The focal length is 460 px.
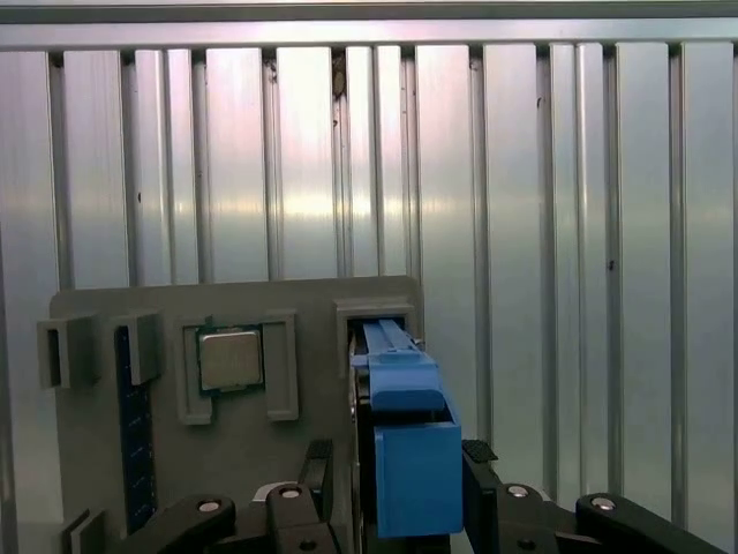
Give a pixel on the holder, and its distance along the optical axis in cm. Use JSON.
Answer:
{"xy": [290, 300], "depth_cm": 25.6}

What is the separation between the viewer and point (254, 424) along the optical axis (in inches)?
10.11

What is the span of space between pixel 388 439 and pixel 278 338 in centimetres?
15.3

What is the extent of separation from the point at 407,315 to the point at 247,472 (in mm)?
127

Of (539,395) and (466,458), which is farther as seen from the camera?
(539,395)

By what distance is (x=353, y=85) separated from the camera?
0.862 ft

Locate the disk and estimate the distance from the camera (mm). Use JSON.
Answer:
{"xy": [409, 451], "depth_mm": 108}

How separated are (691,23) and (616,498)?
0.957ft

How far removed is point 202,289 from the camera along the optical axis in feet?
0.835

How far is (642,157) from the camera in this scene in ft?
0.889

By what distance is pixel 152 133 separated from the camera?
0.260 metres

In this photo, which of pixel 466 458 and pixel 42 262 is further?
pixel 42 262

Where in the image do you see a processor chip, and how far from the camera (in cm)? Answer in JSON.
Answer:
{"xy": [232, 359], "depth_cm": 24.7}

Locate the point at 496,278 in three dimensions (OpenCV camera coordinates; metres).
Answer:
(0.076, -0.002, 0.269)

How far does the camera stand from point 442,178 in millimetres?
266

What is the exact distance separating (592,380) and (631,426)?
0.038 m

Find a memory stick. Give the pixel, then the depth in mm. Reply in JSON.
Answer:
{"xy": [134, 439], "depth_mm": 238}

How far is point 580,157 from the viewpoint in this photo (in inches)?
10.64

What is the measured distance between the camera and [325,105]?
0.861ft

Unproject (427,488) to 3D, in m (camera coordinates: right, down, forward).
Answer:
(0.014, 0.049, 0.108)
